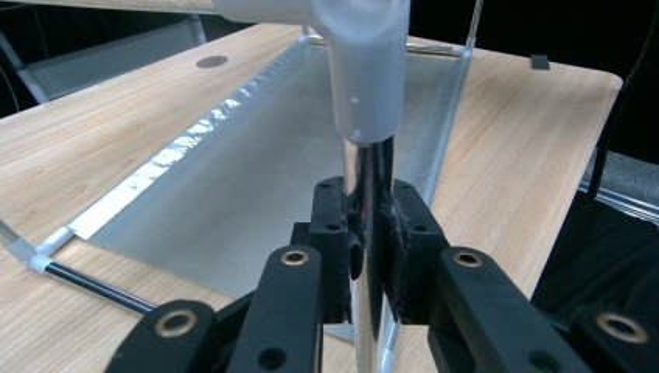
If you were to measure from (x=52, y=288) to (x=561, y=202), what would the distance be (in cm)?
38.2

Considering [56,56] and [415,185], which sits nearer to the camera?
[415,185]

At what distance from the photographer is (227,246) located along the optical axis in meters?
0.251

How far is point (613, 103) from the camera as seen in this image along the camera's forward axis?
0.369m

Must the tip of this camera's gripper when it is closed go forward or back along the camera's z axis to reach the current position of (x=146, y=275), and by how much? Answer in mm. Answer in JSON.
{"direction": "forward", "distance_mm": 122}

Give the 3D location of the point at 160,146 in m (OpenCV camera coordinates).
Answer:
(-0.180, -0.042, 0.359)

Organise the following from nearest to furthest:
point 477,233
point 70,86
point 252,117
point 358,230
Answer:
point 358,230
point 477,233
point 252,117
point 70,86

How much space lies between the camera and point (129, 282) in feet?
0.762

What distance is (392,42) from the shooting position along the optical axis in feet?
0.205

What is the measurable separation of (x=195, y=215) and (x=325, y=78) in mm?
272

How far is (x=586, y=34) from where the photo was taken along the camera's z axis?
31.47 inches

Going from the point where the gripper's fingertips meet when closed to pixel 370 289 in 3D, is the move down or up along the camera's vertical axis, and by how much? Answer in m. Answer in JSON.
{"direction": "down", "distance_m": 0.021}

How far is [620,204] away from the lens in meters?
1.121

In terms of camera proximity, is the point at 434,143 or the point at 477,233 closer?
the point at 477,233

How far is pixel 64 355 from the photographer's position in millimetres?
197

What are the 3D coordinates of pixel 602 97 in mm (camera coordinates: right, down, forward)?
(312, -102, 380)

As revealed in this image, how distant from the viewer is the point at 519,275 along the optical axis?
216 mm

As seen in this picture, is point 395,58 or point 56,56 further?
point 56,56

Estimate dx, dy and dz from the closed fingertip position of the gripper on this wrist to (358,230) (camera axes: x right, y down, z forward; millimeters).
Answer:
(-3, 5, -27)

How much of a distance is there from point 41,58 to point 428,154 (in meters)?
1.708

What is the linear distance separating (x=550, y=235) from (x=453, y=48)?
0.361 metres

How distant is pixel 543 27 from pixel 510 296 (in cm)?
102.5

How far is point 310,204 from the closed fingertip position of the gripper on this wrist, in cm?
16.8

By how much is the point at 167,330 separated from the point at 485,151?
321mm

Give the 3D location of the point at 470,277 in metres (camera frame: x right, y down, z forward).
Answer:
(0.028, 0.018, 0.066)

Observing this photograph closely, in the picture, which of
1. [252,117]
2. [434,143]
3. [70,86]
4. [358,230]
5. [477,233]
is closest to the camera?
[358,230]

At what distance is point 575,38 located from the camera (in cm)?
81.6
